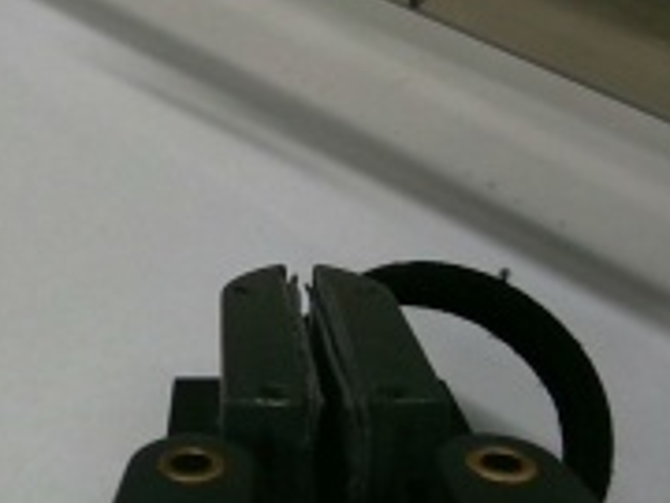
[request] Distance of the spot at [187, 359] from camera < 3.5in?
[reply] No.
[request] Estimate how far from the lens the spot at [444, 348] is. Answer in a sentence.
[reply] Seen from the camera, the spot at [444, 348] lies at a depth of 5.6in.
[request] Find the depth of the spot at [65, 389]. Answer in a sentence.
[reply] The distance between the lens and the spot at [65, 389] is 5.5in.
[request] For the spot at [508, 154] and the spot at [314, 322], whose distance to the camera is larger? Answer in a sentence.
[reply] From the camera's viewpoint, the farther of the spot at [508, 154] and the spot at [314, 322] is the spot at [508, 154].
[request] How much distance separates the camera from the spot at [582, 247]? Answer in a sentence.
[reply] In this image, the depth of the spot at [582, 247] is roughly 6.2in.
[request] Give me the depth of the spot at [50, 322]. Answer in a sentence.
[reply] The range from the camera to the spot at [50, 322] is 5.8in.
